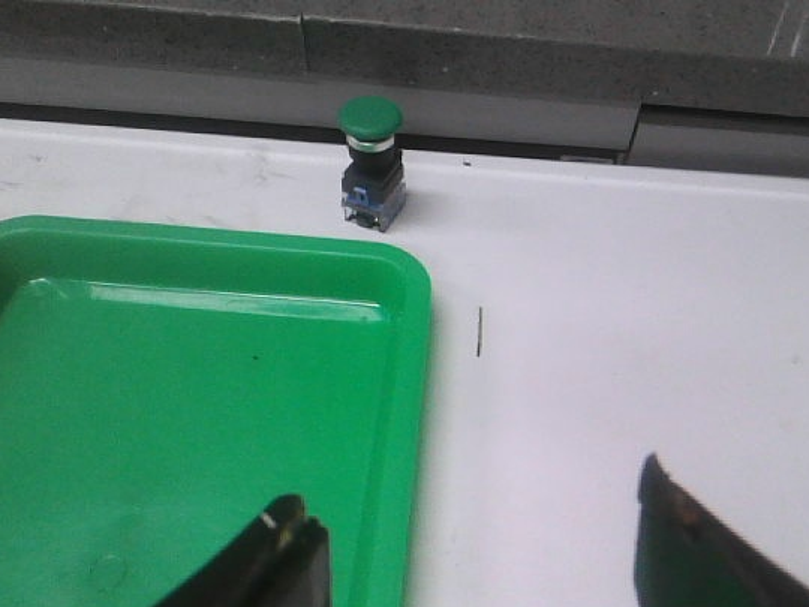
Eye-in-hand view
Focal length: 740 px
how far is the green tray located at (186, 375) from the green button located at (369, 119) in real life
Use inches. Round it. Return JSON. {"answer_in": 7}
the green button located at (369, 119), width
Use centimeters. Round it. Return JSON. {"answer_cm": 4}
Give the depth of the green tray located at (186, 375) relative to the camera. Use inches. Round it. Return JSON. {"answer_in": 16}
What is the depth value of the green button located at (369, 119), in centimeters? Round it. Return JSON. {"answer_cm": 43}
